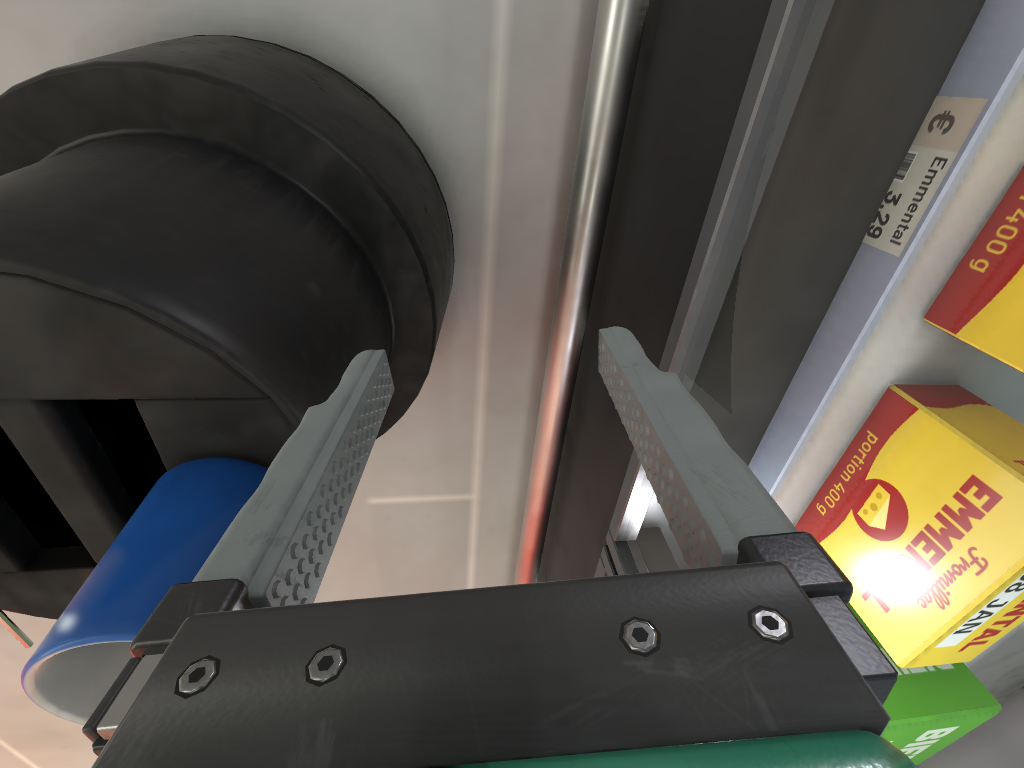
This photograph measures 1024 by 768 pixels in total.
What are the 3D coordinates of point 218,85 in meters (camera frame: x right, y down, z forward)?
(-0.200, -0.204, 0.313)

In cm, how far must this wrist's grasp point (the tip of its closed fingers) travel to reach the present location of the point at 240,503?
14.9

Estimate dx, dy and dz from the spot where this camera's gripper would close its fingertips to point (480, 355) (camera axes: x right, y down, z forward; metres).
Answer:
(-0.041, -0.034, 0.523)

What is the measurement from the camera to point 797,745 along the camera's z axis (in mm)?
43

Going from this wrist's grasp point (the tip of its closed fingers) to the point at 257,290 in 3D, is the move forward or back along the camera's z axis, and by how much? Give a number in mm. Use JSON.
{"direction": "forward", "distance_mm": 76}

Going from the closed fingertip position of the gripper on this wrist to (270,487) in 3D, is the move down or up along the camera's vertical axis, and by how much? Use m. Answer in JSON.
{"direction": "down", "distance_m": 0.031}

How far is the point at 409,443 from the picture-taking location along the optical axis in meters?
0.770

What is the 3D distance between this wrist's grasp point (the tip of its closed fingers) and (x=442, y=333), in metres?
0.507

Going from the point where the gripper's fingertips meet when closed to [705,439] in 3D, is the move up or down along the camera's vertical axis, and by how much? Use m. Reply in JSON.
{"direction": "down", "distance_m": 0.021}

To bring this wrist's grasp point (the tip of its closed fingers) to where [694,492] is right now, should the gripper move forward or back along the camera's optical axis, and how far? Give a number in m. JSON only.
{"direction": "back", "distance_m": 0.080}

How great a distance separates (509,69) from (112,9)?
37.6cm

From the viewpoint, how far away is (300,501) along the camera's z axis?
0.096 meters

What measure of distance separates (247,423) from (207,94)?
0.801ft

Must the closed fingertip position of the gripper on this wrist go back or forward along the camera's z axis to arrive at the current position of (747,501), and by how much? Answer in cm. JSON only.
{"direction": "back", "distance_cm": 8.4}

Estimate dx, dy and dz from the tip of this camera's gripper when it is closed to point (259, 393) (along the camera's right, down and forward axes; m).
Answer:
(-0.116, 0.014, 0.054)

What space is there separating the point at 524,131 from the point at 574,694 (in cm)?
57.9

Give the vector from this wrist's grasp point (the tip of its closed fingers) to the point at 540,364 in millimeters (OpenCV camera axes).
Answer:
(51, -21, 546)

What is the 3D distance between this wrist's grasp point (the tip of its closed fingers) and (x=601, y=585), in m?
0.115

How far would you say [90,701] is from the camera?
19.3 cm

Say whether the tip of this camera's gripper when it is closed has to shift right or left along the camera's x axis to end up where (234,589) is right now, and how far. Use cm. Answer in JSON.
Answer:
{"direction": "left", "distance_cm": 3.8}
